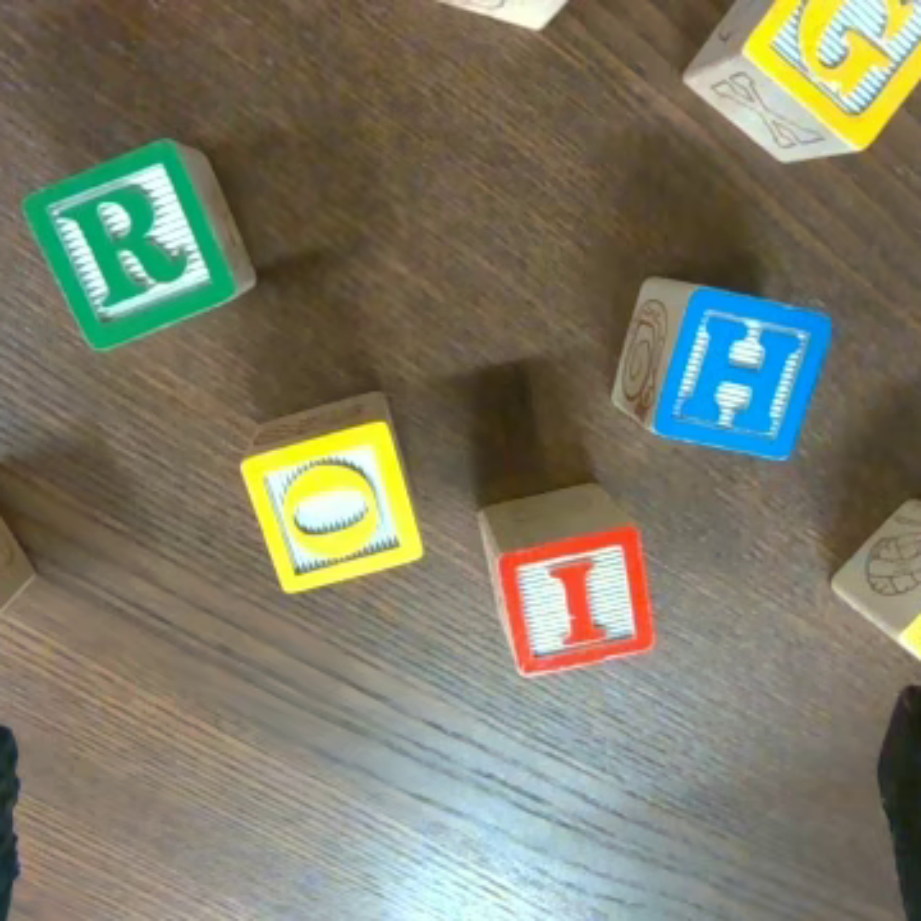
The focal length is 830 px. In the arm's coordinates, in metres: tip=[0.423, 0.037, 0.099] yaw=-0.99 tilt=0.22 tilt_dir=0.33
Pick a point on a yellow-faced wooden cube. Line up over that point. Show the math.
Yellow-faced wooden cube: pixel (323, 469)
Spot straight below the gripper: (396, 541)
Error right in the picture ≈ -0.014 m
Error up in the picture ≈ 0.015 m
Picture right, in the arm's axes = (cos(yaw), sin(yaw)) = (cos(-0.99), sin(-0.99)) = (0.549, -0.836)
Picture up, in the arm's axes = (-sin(yaw), cos(yaw)) = (0.836, 0.549)
Move = error right · picture right + error up · picture up = -0.014 · (0.549, -0.836) + 0.015 · (0.836, 0.549) = (0.005, 0.020) m
Goal = tip + move = (0.423, 0.037) + (0.005, 0.020) = (0.428, 0.057) m
Distance to move = √(0.005² + 0.020²) = 0.021 m
Lined up already (within 0.02 m)? 0.021 ≥ 0.02, so no
